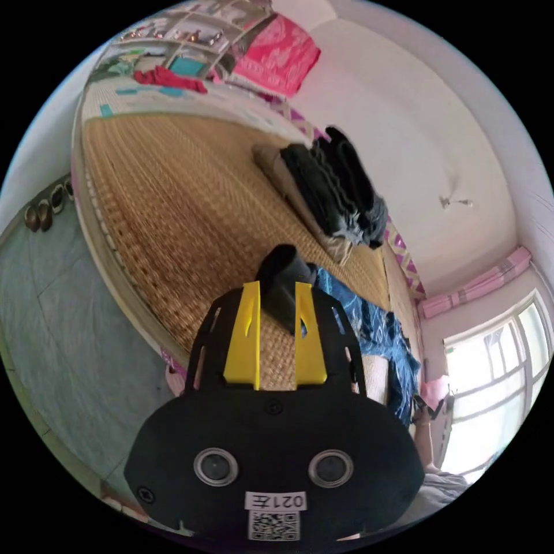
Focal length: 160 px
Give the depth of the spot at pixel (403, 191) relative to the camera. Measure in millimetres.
~1702 mm

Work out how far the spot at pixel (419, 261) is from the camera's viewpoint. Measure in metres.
~2.16 m

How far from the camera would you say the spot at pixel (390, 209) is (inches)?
~76 in

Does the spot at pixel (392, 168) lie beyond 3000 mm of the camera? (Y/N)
N

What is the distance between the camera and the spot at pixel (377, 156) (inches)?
~62 in

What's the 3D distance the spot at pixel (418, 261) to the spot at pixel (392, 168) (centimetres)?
~158 cm

